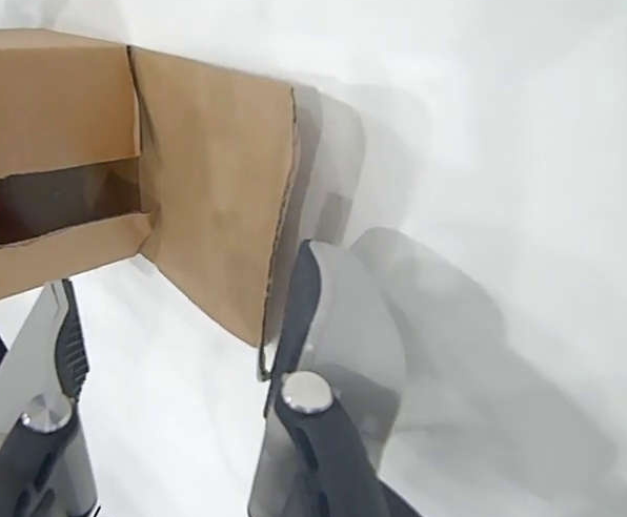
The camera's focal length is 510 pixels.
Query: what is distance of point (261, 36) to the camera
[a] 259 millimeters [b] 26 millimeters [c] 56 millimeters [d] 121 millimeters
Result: [d] 121 millimeters
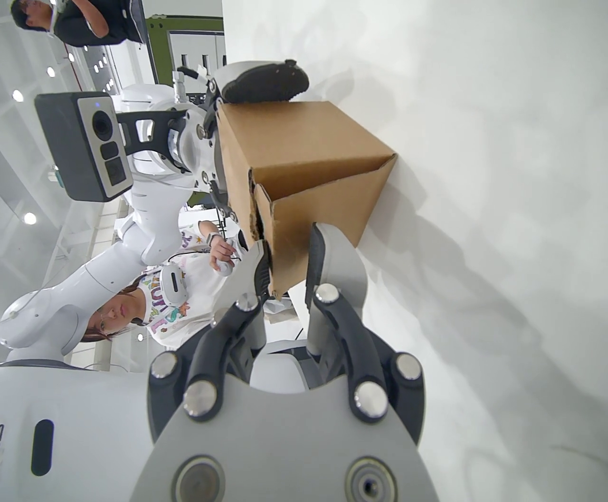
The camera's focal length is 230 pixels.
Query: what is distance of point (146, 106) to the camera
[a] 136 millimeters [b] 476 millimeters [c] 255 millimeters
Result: [c] 255 millimeters
